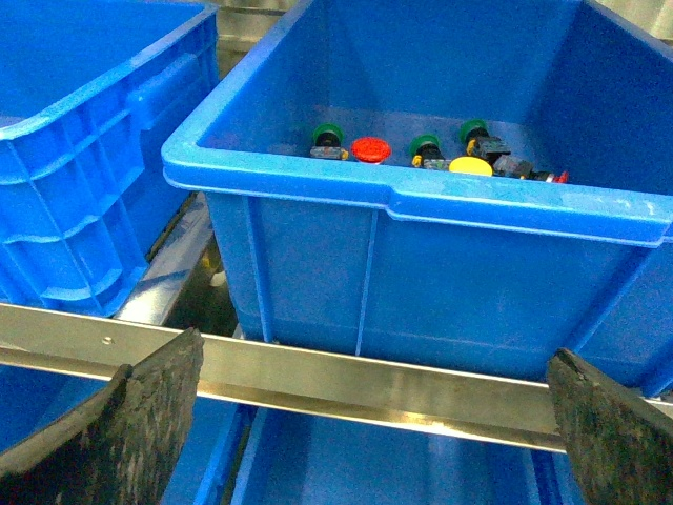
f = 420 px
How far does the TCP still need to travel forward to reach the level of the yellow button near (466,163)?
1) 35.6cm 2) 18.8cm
1) 35.6cm
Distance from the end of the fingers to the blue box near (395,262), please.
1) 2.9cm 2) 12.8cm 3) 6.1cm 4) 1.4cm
2) 12.8cm
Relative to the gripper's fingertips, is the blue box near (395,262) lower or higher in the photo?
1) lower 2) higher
2) higher
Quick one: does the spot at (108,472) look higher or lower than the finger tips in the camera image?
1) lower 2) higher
1) lower
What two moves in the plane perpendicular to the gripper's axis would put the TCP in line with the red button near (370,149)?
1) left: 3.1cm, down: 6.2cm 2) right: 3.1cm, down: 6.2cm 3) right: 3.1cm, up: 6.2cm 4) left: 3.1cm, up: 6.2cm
2) right: 3.1cm, down: 6.2cm
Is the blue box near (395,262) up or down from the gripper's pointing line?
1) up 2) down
2) down
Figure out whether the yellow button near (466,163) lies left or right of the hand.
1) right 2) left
1) right
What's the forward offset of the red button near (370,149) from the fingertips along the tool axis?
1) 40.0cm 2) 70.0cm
1) 40.0cm
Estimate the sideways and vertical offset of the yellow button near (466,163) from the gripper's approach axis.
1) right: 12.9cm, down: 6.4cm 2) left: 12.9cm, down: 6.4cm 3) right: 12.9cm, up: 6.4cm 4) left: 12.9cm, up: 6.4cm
1) right: 12.9cm, down: 6.4cm
